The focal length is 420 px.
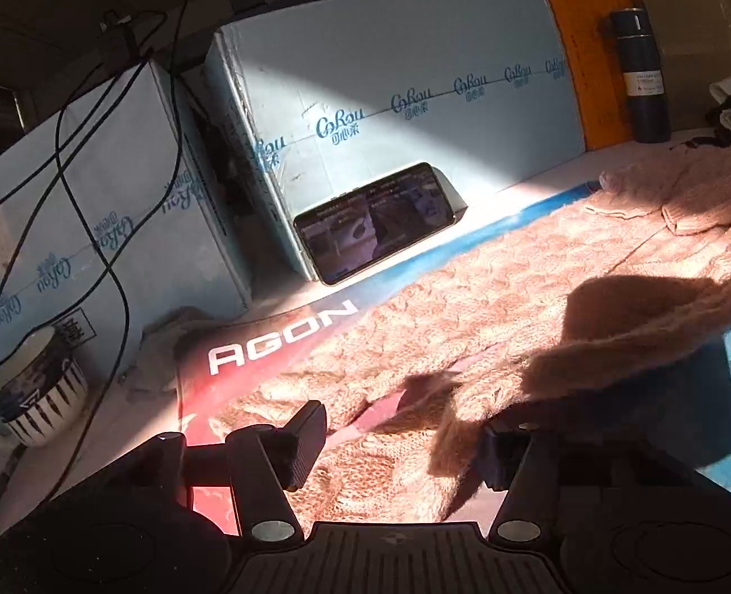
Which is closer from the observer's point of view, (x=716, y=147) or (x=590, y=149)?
(x=716, y=147)

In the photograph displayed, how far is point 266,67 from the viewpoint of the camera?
1.149 feet

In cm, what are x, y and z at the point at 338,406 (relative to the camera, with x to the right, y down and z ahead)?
(-1.5, 5.7, 21.6)

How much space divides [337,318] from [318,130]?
189mm

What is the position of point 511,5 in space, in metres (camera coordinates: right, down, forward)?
(0.189, -0.396, 0.442)

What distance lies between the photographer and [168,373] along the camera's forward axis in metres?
0.317

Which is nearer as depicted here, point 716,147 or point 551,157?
point 716,147

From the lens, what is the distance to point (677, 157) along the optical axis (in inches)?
13.58

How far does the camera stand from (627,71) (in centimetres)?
49.3

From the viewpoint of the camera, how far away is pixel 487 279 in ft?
0.926

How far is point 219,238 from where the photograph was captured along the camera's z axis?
39.2 centimetres

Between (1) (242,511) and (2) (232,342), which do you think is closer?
(1) (242,511)

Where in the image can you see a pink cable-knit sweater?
[593,268]

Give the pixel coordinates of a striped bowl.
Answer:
(36, 386)

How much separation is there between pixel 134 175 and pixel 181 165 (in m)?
0.050

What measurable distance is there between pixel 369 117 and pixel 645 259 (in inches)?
11.68

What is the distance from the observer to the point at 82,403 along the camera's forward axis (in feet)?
1.130

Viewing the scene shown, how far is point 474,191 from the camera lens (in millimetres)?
488

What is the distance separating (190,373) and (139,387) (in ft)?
0.215
